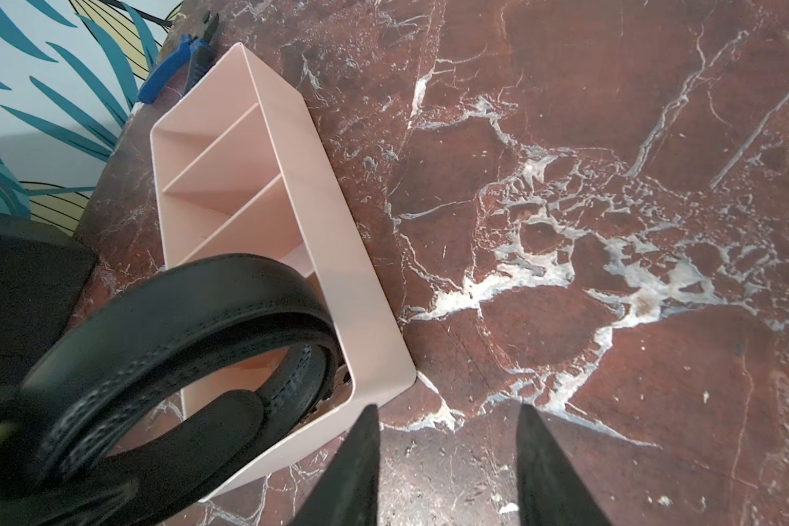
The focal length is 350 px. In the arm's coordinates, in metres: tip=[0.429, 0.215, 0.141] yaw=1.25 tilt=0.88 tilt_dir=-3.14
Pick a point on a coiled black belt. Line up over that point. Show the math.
Coiled black belt: at (222, 310)
Where the gripper would land: (521, 391)
Error right in the picture ~ -0.088 m
Error up in the picture ~ 0.031 m
Picture right, in the arm's axes = (cos(yaw), sin(yaw)) = (cos(1.25), sin(1.25)) = (0.315, 0.949)
Picture up, in the arm's axes = (-sin(yaw), cos(yaw)) = (-0.949, 0.315)
Move = error right * picture right + error up * picture up = -0.088 * (0.315, 0.949) + 0.031 * (-0.949, 0.315) = (-0.057, -0.074) m
Goal = tip + move = (0.429, 0.215) + (-0.057, -0.074) = (0.372, 0.141) m
Distance to move = sqrt((-0.057)**2 + (-0.074)**2) = 0.093 m
Lined up before moving (within 0.02 m)? 0.093 >= 0.02, so no
